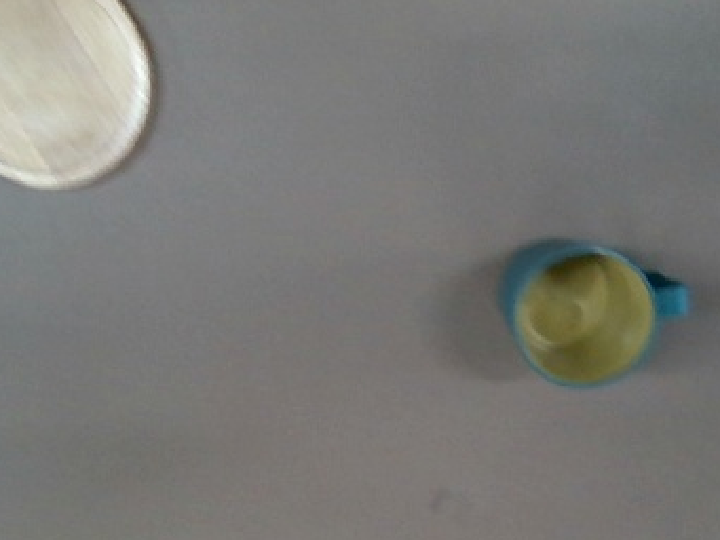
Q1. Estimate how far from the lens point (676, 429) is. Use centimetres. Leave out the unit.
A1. 56.3

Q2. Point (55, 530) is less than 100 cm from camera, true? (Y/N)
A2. Y.

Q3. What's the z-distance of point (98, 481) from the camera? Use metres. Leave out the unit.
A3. 0.590

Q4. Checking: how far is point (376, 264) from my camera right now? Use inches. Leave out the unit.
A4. 22.0

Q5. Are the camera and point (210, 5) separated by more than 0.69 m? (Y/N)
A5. N.

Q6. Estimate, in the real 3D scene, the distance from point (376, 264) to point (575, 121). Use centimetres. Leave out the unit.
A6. 16.1

